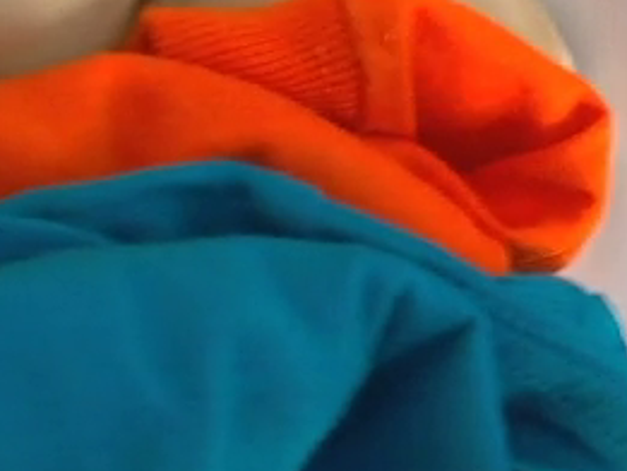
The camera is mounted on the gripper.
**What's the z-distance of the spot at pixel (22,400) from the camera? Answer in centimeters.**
7.7 centimeters.

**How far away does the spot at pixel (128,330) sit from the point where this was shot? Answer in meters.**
Depth: 0.082 meters.

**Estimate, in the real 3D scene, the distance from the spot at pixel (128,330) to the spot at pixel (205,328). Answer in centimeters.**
Estimated: 0.7 centimeters.

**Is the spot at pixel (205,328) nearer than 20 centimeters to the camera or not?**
yes

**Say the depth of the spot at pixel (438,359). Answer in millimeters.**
The spot at pixel (438,359) sits about 100 millimeters away.

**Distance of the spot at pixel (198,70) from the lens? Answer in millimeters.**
Approximately 115 millimeters.

